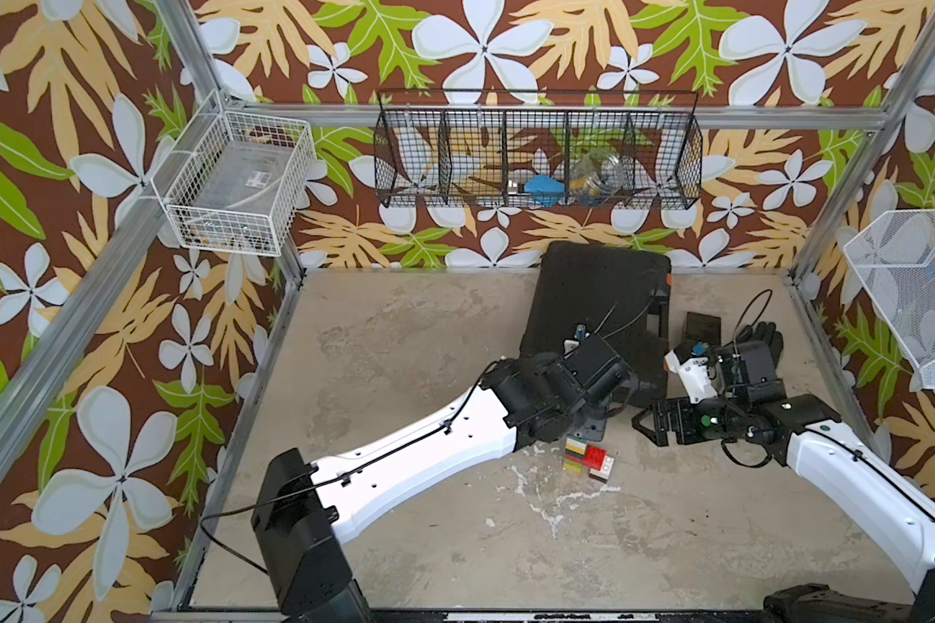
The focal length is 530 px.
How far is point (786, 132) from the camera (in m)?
0.989
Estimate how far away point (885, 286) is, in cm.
95.5
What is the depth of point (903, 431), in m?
0.931
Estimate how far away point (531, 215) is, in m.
1.147
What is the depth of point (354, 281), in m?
1.244
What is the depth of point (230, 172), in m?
0.881
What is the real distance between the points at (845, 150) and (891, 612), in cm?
83.8
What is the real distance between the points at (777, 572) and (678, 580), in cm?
15.7
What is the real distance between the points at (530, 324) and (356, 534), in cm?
67.3
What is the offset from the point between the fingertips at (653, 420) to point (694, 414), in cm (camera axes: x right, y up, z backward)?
3.2, 2.6, 10.0
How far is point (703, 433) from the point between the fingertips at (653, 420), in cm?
11.5
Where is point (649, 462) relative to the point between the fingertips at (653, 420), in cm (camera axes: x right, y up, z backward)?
1.6, -9.1, -9.3
